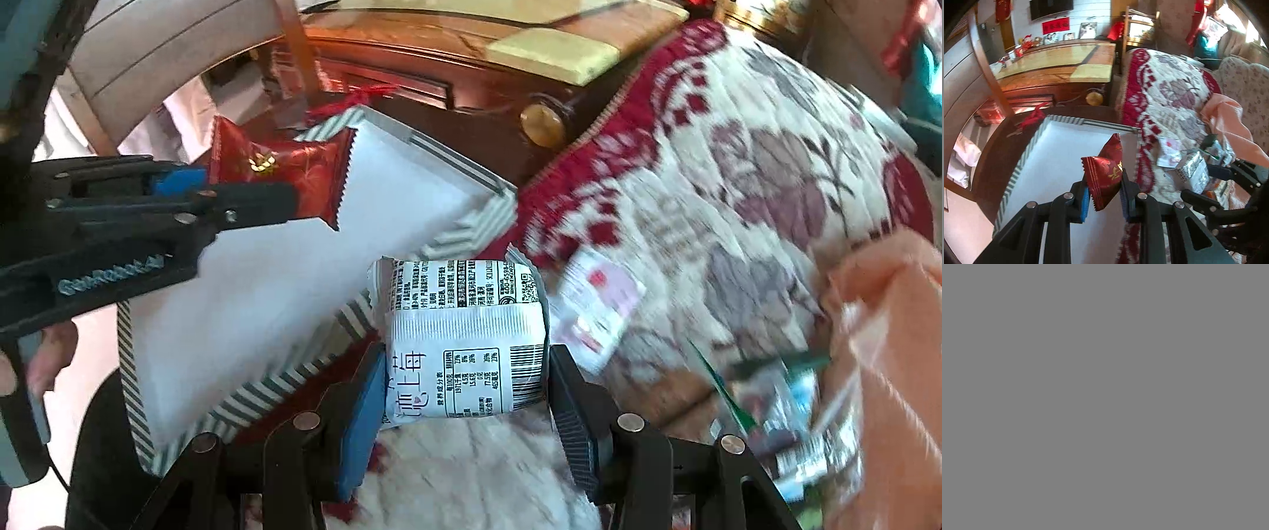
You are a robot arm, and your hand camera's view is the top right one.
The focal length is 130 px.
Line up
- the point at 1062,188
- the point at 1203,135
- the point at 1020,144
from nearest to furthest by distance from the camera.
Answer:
the point at 1062,188 → the point at 1020,144 → the point at 1203,135

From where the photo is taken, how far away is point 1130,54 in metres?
0.511

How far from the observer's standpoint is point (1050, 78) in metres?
0.465

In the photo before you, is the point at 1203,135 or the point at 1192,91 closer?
the point at 1203,135

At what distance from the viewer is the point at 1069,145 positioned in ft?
0.883

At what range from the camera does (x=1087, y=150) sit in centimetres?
26.2

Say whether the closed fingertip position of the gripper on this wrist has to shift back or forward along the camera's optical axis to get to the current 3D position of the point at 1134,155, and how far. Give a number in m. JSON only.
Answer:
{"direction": "forward", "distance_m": 0.116}

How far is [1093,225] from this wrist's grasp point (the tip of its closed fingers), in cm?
12.1

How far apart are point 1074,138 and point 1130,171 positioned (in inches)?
5.62

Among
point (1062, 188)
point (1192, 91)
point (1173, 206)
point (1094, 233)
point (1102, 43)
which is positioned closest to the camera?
point (1173, 206)

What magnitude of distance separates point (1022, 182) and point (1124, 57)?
146.1cm

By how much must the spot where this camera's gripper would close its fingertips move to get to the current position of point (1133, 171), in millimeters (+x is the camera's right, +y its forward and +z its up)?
(54, 96, -26)

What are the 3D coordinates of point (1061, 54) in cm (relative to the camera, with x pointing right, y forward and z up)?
(-32.6, 73.1, 64.2)

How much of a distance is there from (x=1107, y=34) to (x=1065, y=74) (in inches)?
58.31

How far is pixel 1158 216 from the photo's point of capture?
0.057 m

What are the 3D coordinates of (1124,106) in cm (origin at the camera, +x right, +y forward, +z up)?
(6.5, 39.5, 10.8)

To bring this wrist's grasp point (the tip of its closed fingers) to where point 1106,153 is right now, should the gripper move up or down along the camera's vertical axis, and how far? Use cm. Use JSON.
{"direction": "up", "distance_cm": 2.2}

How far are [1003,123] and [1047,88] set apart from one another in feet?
0.947

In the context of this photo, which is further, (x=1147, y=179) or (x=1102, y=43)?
(x=1102, y=43)

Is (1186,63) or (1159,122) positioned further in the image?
(1186,63)

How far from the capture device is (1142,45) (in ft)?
3.433

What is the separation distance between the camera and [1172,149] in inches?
10.16

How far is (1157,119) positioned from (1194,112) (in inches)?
8.75

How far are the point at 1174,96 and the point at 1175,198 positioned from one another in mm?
376

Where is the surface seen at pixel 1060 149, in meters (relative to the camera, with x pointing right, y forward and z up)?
(-0.098, 0.264, -0.020)

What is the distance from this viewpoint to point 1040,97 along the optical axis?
0.579 meters

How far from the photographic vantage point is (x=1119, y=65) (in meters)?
1.266
